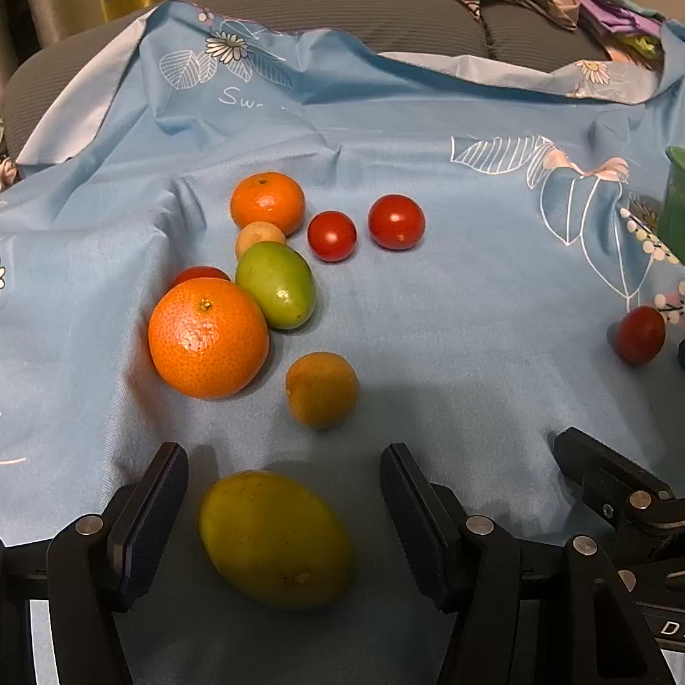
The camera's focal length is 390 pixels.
Would it be wrong to deny that the orange fruit at (210, 338) is to the right of the red tomato at (397, 223), from the camera's perspective?
No.
Zoomed in at the bottom of this image and scrolling up, which of the red tomato at (397, 223) or the orange fruit at (210, 338) comes into view first?
The orange fruit.
Which fits the blank to make this true, farther from or closer to: 'the orange fruit at (210, 338) is ___ the camera than the yellow-green fruit at (272, 538)'?
Farther from.
If this photo were mirrored left-to-right, would the red tomato at (397, 223) appear on the left or right of the yellow-green fruit at (272, 538)?
Left.
With a depth crop keeping only points closer than some threshold, which of the red tomato at (397, 223) or the orange fruit at (210, 338) could be kept while the other is removed?
The orange fruit.
Sweeping your gaze up the frame from its lower edge, which would you notice first, the yellow-green fruit at (272, 538) or the orange fruit at (210, 338)?
The yellow-green fruit.
